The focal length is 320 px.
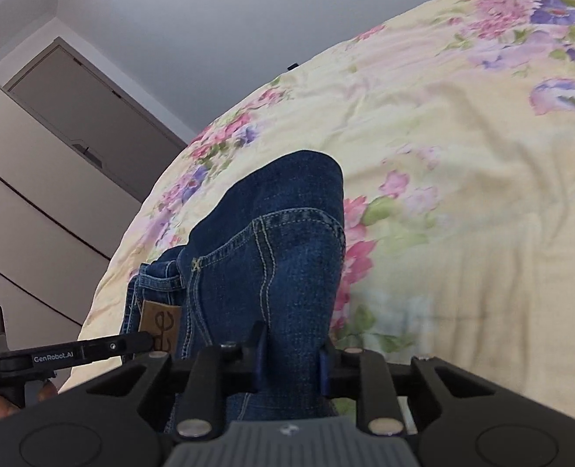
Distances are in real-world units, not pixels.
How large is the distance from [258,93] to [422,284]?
851 mm

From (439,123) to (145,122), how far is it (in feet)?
9.281

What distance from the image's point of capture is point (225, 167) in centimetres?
66.0

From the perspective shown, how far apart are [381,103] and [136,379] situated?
1.429ft

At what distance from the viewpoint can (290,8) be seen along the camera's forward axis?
1.582m

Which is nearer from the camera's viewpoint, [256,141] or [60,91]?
[256,141]

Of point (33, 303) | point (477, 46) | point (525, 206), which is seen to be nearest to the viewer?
point (525, 206)

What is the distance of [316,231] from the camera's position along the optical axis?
150 mm

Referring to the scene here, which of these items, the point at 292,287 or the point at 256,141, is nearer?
the point at 292,287

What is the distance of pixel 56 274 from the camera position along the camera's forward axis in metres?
1.475

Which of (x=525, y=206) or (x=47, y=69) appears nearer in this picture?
(x=525, y=206)

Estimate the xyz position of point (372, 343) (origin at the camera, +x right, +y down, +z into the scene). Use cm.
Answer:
(6.4, 8.2, 23.1)

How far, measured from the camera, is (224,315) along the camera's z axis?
0.168 meters

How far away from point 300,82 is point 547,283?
67.0 cm

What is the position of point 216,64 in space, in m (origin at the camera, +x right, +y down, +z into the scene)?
(-0.516, -1.246, 2.134)

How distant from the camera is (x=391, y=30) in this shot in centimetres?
54.8

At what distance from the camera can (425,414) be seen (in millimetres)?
65

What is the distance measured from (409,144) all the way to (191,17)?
2.180 metres

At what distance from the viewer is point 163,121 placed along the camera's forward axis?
273.5cm

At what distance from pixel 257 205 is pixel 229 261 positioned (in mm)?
33

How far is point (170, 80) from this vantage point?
241.9 cm

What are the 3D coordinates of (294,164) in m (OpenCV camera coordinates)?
(0.004, -0.037, 0.172)

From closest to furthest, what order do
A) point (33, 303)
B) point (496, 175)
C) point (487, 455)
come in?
point (487, 455), point (496, 175), point (33, 303)
